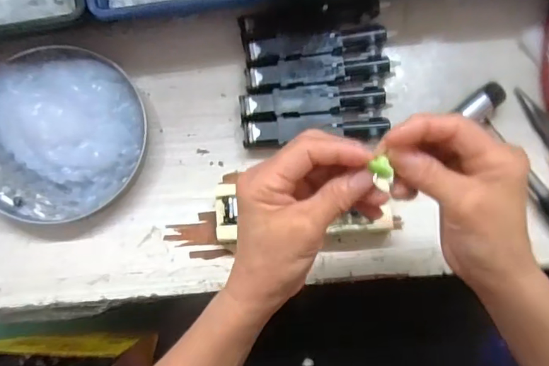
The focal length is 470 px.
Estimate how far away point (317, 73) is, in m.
0.39
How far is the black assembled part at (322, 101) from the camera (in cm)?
39.5
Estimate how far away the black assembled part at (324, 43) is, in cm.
40.3
